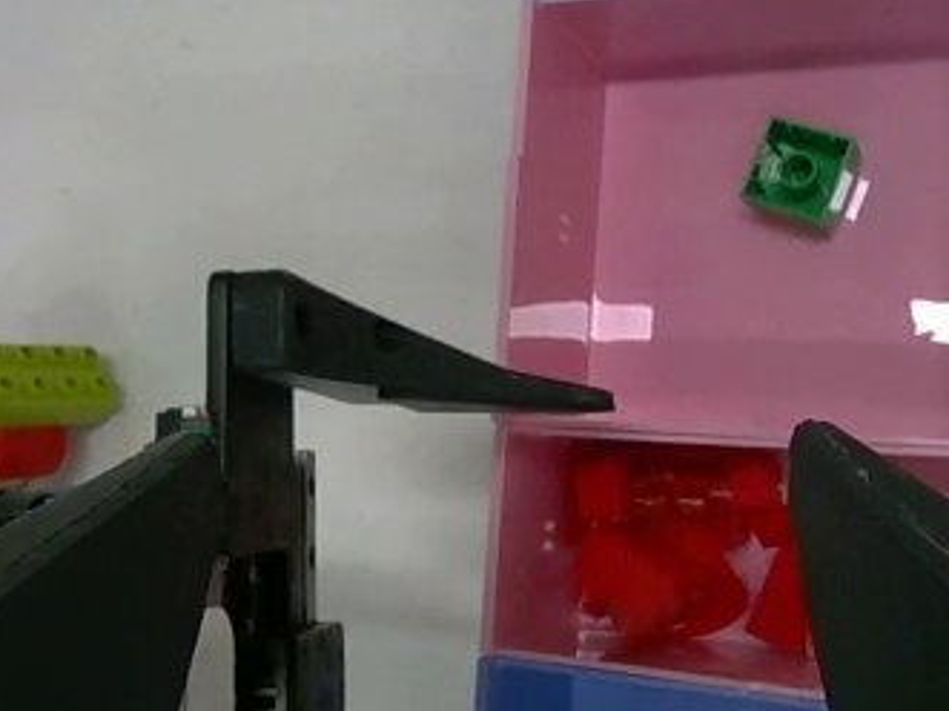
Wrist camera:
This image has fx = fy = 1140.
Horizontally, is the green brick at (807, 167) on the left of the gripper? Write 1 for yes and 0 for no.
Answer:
0
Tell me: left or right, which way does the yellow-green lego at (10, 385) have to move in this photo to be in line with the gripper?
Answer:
right
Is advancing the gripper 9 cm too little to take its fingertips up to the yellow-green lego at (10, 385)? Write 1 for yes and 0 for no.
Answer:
1
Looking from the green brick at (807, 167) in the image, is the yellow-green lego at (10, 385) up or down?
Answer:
down
